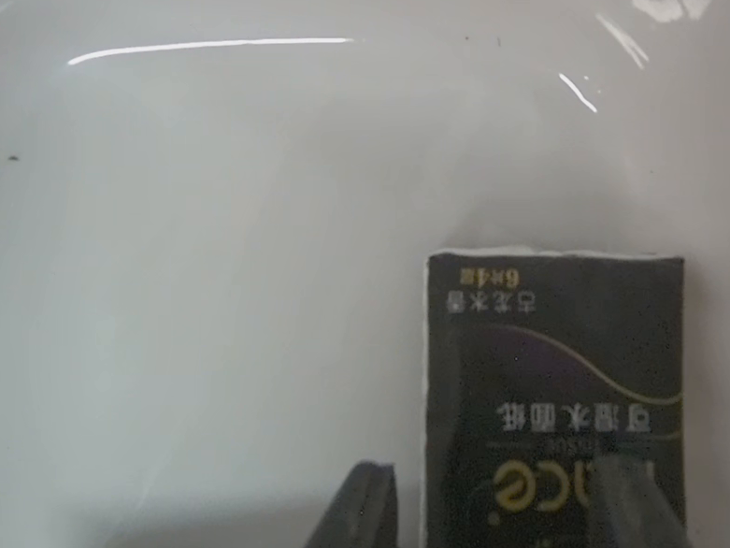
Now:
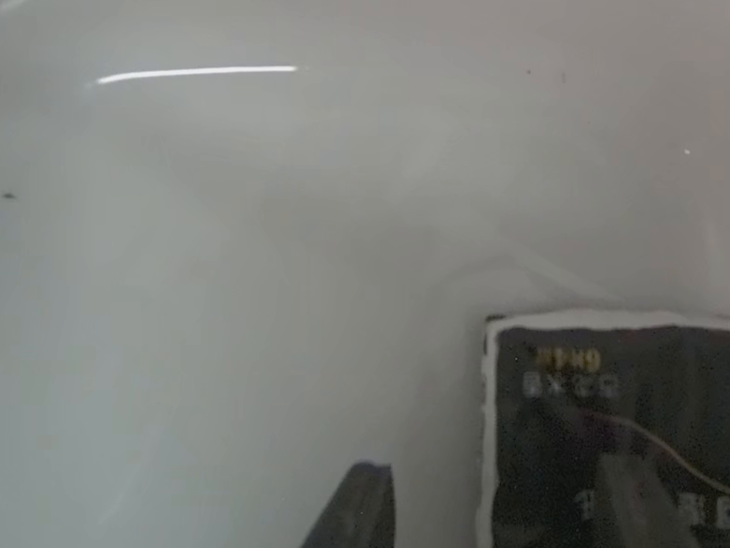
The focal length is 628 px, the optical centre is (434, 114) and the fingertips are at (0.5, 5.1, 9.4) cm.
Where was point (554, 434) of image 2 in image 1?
[476, 345]
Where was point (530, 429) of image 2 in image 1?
[454, 341]
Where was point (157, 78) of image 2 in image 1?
[154, 51]
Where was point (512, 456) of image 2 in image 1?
[438, 366]
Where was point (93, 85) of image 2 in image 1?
[97, 60]
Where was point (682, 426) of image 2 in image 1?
[596, 342]
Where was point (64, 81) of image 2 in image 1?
[73, 58]
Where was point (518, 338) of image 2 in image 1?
[446, 262]
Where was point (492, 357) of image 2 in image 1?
[425, 281]
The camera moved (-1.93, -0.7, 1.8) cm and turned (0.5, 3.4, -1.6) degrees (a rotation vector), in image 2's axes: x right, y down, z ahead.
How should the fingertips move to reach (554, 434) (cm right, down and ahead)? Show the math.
In image 1: (476, 345)
Lens distortion: small
Without the rotation = (476, 345) rotated by (-0.5, -3.4, 1.6) degrees = (432, 351)
Disparity in x = 432 - 554 = -122 px
Pixels from centre = 432 - 434 = -2 px
Depth = (focal length * move right - pixels from centre * move ahead) / disparity = (628 * (-1.93) - (-2) * 1.8) / (-122) = (-1212.04 - (-3.6)) / (-122) = -1208.44 / (-122) = 9.9 cm
Right of the camera ~ 1.9 cm
Down from the camera ~ 4.7 cm
From the fingertips = (right, down, depth) - fingertips = (1.9, 4.7, 9.9) - (0.5, 5.1, 9.4) = (1.4, -0.4, 0.5) cm
Is that point where the fingertips would close? maybe
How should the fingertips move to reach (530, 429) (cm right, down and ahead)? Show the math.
In image 1: (454, 341)
Lens distortion: small
Without the rotation = (454, 341) rotated by (-0.5, -3.4, 1.6) degrees = (410, 347)
Disparity in x = 410 - 530 = -120 px
Pixels from centre = 410 - 434 = -24 px
Depth = (focal length * move right - pixels from centre * move ahead) / disparity = (628 * (-1.93) - (-24) * 1.8) / (-120) = (-1212.04 - (-43.2)) / (-120) = -1168.84 / (-120) = 9.7 cm
Right of the camera ~ 1.5 cm
Down from the camera ~ 4.6 cm
From the fingertips = (right, down, depth) - fingertips = (1.5, 4.6, 9.7) - (0.5, 5.1, 9.4) = (1.0, -0.5, 0.3) cm
Is that point where the fingertips would close? maybe
